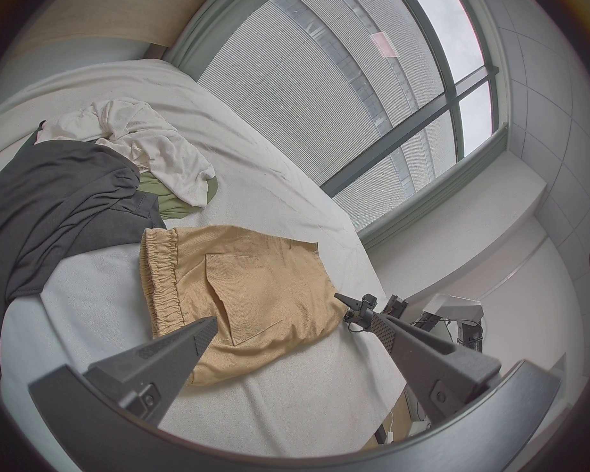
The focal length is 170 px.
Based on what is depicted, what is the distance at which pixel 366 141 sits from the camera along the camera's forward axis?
50.22 inches

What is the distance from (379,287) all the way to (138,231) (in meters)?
1.25

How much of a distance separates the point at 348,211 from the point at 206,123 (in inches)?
59.69

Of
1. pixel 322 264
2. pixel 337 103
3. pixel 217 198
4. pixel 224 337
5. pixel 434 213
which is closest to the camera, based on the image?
pixel 224 337

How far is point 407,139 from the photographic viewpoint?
1145 millimetres

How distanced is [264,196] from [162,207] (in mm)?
321

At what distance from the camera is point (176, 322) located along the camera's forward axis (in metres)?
0.12

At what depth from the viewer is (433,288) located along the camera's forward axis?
1586mm

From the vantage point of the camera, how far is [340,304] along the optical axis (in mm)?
443

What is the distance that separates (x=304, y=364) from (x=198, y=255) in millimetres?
274

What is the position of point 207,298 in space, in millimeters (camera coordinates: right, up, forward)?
(-102, -74, 174)

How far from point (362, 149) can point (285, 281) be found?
1457 mm

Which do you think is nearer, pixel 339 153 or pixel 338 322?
pixel 338 322

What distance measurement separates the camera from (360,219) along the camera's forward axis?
1.81m

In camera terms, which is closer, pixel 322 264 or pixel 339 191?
pixel 322 264

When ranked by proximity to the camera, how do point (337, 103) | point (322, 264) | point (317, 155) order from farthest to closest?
point (317, 155) → point (337, 103) → point (322, 264)

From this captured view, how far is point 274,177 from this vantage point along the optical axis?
0.65 meters

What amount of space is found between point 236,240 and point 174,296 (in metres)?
0.14

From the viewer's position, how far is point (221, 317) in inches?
6.70

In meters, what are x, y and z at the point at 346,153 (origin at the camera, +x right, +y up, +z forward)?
(0.459, 0.727, 1.335)

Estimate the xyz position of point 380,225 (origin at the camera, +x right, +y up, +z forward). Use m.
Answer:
(0.975, 0.119, 1.775)

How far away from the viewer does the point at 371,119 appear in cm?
112.4

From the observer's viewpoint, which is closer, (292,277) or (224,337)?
(224,337)
